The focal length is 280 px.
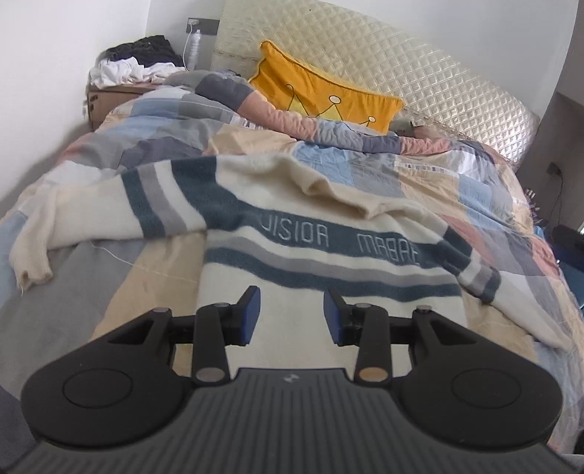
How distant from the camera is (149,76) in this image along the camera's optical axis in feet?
2.950

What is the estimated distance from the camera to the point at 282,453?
0.039m

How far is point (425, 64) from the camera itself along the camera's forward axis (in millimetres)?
995

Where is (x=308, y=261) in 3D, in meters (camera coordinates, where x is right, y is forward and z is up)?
(0.026, 0.437, -0.038)

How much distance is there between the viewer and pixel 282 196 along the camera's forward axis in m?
0.556

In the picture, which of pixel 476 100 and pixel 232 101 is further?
pixel 476 100

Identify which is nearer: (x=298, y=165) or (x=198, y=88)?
(x=298, y=165)

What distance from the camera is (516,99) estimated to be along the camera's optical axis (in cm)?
100.3

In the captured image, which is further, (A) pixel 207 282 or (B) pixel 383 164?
(B) pixel 383 164

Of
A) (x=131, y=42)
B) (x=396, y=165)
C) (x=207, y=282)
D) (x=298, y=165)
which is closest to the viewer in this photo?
(x=207, y=282)

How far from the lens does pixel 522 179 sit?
1.313 m

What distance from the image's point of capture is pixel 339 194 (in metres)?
0.553

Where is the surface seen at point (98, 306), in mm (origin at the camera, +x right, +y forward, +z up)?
(-246, 283, -90)

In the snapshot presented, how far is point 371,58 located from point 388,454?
1.332m

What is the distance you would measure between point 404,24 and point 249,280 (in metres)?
1.365

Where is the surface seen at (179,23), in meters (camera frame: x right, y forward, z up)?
(-0.589, 1.031, 1.102)

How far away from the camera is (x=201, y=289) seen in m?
0.337

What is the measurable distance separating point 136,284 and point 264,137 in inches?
21.37

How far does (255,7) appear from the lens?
91.9 cm

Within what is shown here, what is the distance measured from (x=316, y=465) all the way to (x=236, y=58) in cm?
135.4

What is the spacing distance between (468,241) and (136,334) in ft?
2.586

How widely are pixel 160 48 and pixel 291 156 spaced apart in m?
1.102

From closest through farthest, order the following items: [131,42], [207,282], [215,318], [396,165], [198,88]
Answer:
[215,318] → [207,282] → [198,88] → [396,165] → [131,42]
